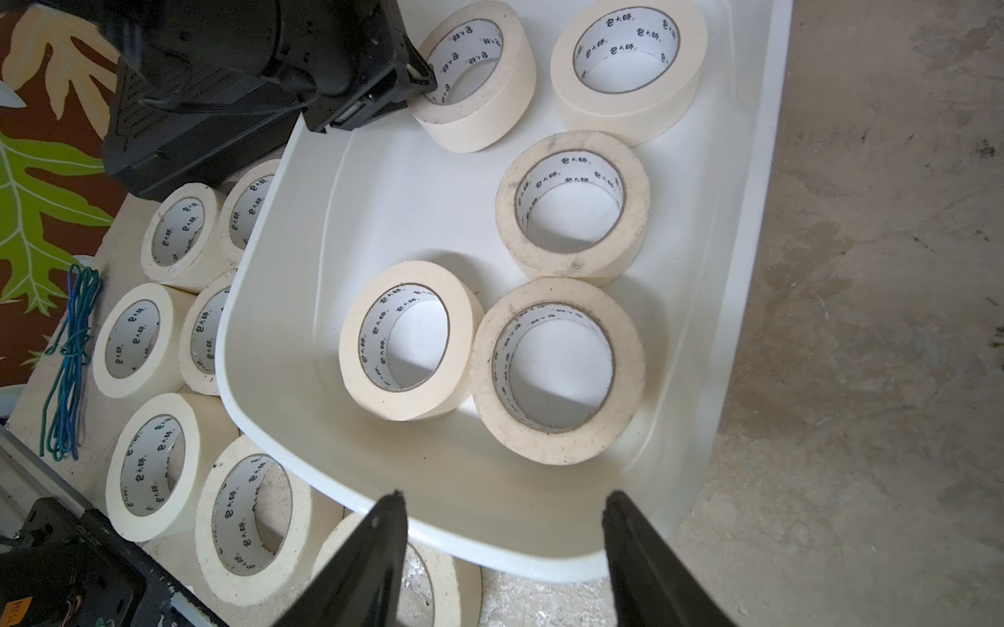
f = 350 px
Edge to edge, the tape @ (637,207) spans 4.4in.
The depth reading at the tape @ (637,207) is 9.6in.
